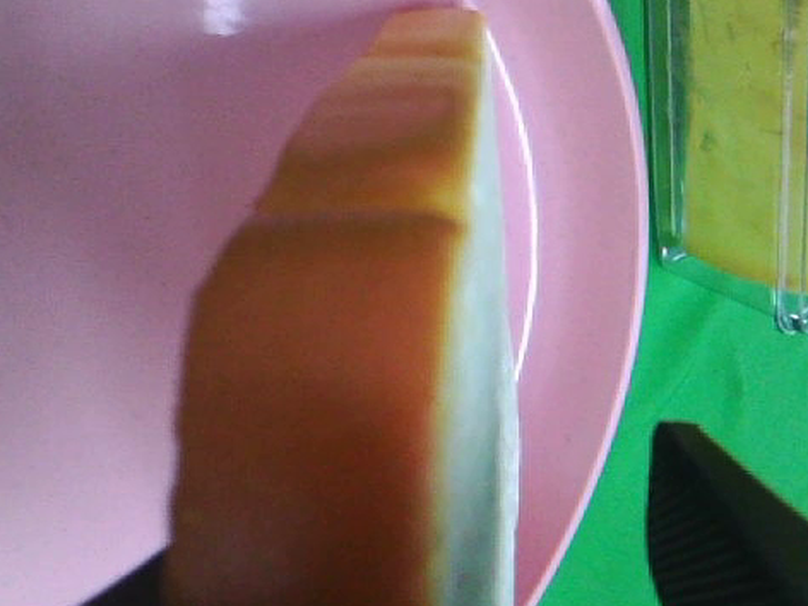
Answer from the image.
The lateral offset of the plate near (142, 40) from the gripper fingertips is 5.6 cm to the left.
The straight-line distance between the gripper tips and the bread slice near (341, 562) is 6.4 cm.
Only counting the approach direction, the plate near (142, 40) is forward of the fingertip plane by 4.3 cm.
In image space, the end effector points at the plate near (142, 40) after moving up.
